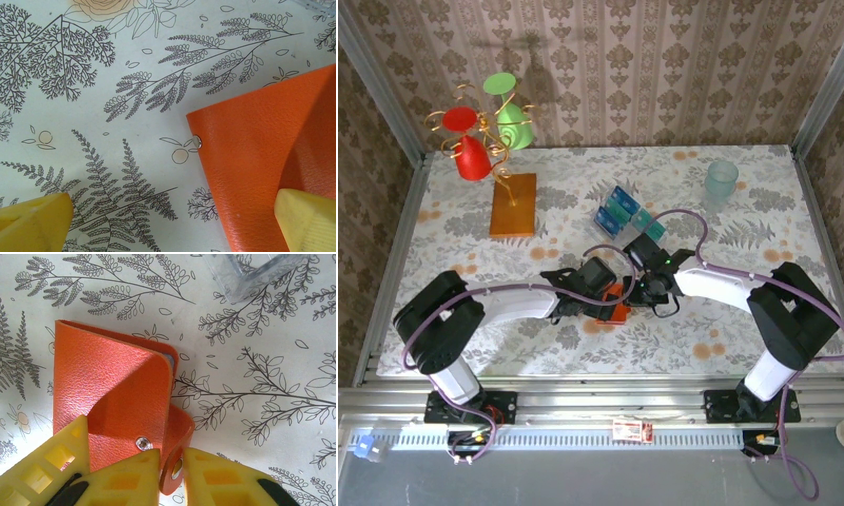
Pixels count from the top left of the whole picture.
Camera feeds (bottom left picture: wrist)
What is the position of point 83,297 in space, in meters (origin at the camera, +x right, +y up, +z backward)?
(-0.047, 0.045, -0.111)

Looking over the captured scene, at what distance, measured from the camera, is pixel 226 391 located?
98 mm

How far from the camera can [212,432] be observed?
0.347ft

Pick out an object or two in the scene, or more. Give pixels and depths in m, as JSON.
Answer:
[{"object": "card holder", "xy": [115, 385], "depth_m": 0.098}]

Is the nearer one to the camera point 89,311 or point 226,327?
point 226,327

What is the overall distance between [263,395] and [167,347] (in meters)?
0.05

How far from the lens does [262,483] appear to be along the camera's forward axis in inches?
2.39

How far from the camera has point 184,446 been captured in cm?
9.7

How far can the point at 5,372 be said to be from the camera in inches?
5.73

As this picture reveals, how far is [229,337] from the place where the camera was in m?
0.09

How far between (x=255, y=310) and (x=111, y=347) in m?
0.07

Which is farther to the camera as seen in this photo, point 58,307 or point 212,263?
point 58,307

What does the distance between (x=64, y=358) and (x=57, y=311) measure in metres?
0.03

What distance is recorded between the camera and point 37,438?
5.99 inches

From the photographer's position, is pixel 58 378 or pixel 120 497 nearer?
pixel 120 497

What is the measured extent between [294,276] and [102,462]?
0.13 meters

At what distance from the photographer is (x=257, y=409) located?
0.10 m

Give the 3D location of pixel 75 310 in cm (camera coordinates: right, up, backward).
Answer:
(-5.3, 3.9, -11.5)
